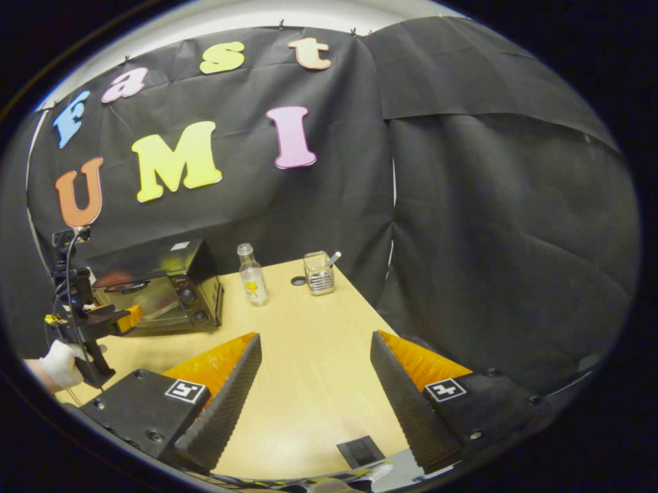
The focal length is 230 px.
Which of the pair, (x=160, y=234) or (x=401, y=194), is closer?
(x=160, y=234)

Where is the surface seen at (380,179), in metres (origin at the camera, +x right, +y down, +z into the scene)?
(0.222, -0.326, 0.882)

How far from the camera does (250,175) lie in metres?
0.72

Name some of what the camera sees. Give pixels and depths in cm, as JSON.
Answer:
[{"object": "tabletop", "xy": [310, 356], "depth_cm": 38.6}]

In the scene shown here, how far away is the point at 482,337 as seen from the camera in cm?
58.5

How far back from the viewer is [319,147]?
763 mm

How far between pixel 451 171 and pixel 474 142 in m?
0.15

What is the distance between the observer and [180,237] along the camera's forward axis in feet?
2.25

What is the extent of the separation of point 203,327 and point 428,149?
93.9 centimetres

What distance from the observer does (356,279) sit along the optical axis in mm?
1010

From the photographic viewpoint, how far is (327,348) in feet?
1.32

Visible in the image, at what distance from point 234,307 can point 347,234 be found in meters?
0.56

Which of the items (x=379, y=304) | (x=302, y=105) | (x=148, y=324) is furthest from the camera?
(x=379, y=304)

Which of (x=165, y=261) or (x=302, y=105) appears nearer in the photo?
(x=165, y=261)

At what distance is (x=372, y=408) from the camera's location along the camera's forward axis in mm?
258

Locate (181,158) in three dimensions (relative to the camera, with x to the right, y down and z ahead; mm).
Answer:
(-526, -373, 603)

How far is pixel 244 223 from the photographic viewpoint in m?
0.76

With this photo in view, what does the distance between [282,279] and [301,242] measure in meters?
0.23
